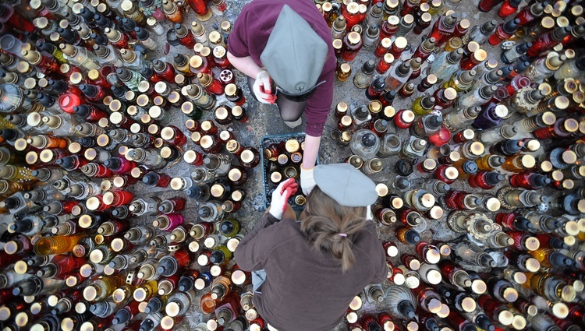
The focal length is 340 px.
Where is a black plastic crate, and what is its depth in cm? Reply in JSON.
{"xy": [267, 163], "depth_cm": 189.5}
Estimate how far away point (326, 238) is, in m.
1.103
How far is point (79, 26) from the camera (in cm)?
195.2
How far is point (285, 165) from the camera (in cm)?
180.7
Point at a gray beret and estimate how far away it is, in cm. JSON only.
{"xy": [294, 53], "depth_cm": 108.7}
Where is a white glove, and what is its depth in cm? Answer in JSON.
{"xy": [282, 197], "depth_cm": 145.4}
